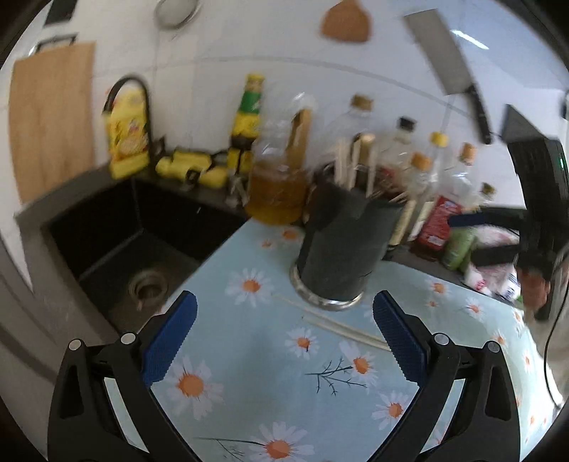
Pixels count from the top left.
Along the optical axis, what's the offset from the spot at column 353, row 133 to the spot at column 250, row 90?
7.1 centimetres
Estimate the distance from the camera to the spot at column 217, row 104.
46.1 centimetres
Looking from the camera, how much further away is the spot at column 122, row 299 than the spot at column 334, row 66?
6.8 centimetres
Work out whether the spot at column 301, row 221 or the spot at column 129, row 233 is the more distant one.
the spot at column 129, row 233
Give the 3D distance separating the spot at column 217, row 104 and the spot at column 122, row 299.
52.9 centimetres
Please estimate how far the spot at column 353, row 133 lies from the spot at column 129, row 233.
64.3 centimetres
